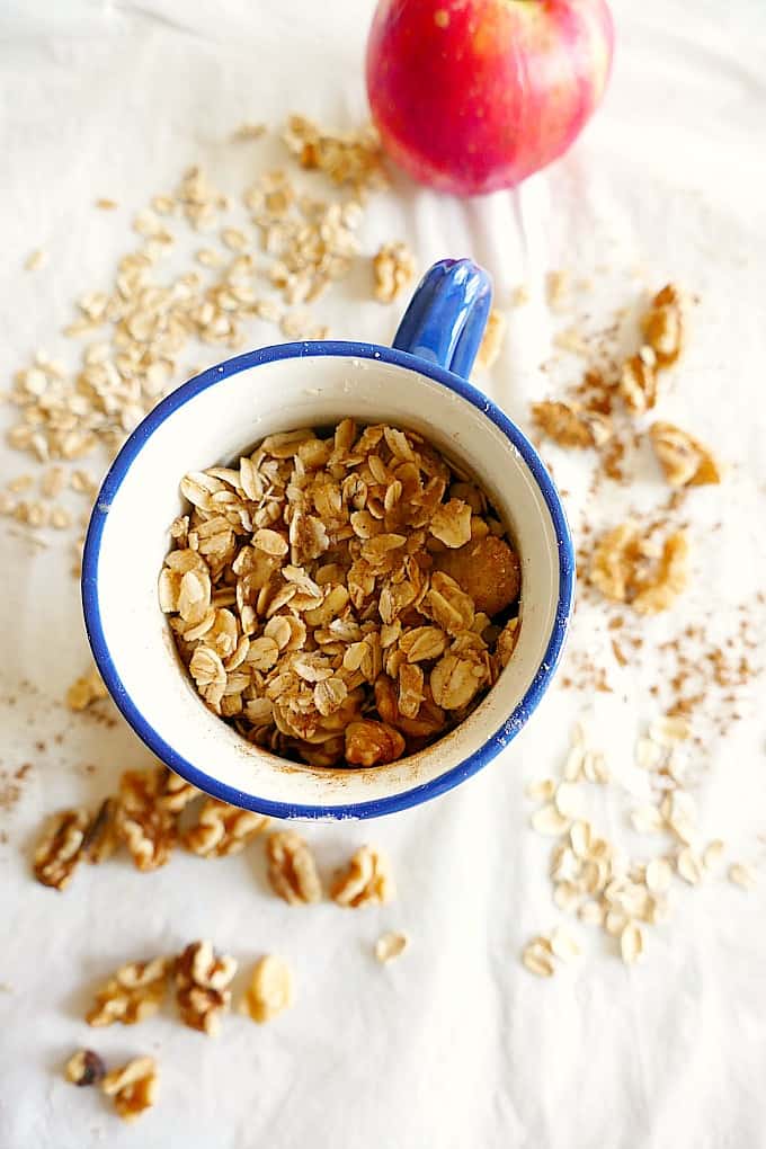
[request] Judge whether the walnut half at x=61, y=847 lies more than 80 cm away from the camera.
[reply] No
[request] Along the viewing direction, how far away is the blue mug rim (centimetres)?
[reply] 32
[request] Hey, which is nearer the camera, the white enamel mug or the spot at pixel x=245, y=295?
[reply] white enamel mug
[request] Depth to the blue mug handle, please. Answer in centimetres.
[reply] 33
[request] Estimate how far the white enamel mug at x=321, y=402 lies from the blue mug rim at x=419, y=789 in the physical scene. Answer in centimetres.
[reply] 8
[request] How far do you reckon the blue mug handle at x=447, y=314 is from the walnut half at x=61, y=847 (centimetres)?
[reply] 14
